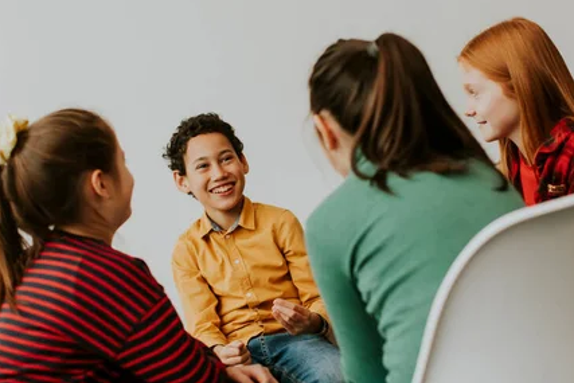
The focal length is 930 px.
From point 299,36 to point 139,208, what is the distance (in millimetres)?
832

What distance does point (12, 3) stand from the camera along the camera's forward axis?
9.57ft

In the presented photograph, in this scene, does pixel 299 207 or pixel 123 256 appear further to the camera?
pixel 299 207

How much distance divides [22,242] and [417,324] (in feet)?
2.38

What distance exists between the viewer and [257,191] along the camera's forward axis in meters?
3.27

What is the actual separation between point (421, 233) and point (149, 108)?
1.95m

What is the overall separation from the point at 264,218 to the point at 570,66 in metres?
1.91

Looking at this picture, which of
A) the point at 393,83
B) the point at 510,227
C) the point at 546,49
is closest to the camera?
the point at 510,227

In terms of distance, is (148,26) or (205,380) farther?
(148,26)

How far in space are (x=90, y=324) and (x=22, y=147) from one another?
34 cm

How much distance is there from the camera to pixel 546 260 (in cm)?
116

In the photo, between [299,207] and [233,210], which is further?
[299,207]

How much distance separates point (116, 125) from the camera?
10.0ft

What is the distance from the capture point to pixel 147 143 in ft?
10.1

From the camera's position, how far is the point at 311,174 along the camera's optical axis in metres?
3.36

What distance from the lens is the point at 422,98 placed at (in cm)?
140

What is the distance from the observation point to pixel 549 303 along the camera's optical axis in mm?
1185

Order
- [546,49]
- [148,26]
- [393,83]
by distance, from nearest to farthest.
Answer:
1. [393,83]
2. [546,49]
3. [148,26]

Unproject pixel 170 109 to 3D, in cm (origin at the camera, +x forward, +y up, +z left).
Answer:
(311, 27, 39)

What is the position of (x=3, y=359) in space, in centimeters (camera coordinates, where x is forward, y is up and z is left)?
(147, -26, 45)

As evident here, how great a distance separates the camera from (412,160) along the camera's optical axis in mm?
1359

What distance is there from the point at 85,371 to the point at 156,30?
71.0 inches

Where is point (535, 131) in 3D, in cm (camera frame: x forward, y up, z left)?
(211, 14, -57)
